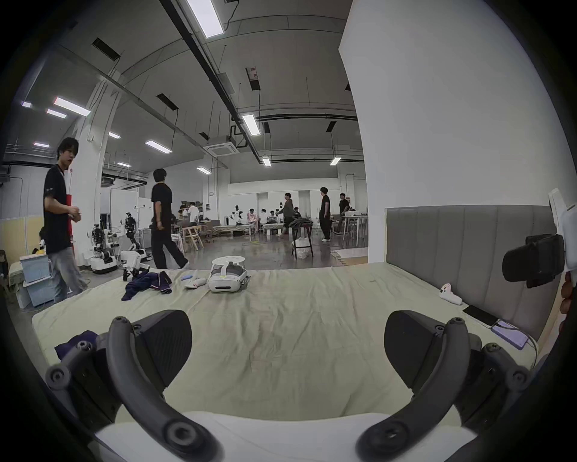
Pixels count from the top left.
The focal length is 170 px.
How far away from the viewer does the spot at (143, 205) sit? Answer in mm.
3857 mm
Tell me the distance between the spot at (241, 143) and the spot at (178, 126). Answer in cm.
305.2 cm
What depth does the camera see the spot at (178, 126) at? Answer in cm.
533.8 cm
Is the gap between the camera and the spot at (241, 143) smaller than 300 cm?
Nope
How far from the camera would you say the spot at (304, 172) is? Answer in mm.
8027 mm
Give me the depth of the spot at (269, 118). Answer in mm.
4308 mm
